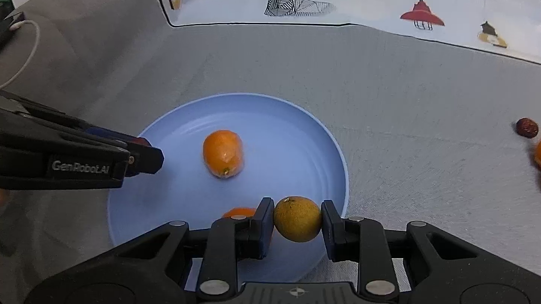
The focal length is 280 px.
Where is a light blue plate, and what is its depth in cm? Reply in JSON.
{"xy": [301, 132], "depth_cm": 24.5}
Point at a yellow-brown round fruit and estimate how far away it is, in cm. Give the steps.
Pixel: (297, 219)
Opposite edges: (295, 242), (299, 196)
Size in pixels = √((299 - 295)² + (242 - 196)²) = 46 px
Real size ≈ 2.2 cm
Distance from the camera = focal length × real size / size in pixels = 280 × 2.2 / 46 = 13.4 cm
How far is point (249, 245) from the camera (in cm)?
9.4
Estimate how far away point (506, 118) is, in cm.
26.9
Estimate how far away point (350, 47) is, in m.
0.363
